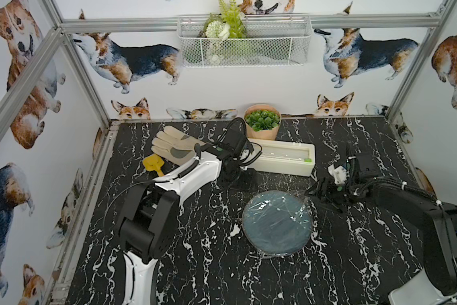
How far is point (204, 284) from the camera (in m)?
0.83
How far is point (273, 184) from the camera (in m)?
1.04
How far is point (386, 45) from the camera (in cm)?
102.6
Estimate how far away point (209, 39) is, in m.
0.86
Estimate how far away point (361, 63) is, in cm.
109.7
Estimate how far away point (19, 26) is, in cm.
78.1
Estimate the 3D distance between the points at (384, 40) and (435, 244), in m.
0.78
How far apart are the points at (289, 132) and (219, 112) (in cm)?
30.3
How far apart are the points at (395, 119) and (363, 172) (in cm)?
62.8
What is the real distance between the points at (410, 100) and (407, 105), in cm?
2.6
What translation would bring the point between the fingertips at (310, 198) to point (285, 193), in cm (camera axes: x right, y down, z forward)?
-7.1, -0.9, 4.5
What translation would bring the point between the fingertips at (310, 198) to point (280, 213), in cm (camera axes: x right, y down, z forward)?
-9.1, 5.2, 1.8
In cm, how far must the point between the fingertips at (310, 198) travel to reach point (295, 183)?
11.8
